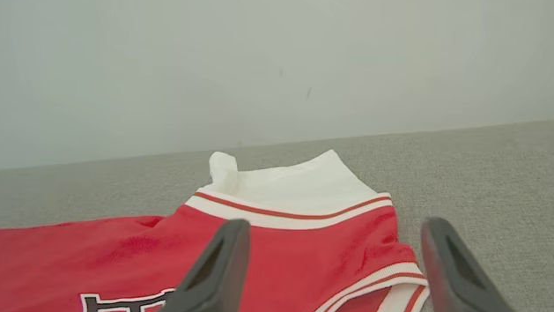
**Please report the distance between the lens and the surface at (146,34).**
About 611 millimetres from the camera.

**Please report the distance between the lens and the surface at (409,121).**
About 587 millimetres from the camera.

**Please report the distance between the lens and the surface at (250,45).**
About 588 millimetres from the camera.

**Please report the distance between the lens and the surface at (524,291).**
About 215 millimetres from the camera.

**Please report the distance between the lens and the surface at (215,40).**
About 595 millimetres from the camera.

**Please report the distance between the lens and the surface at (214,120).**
About 650 millimetres from the camera.

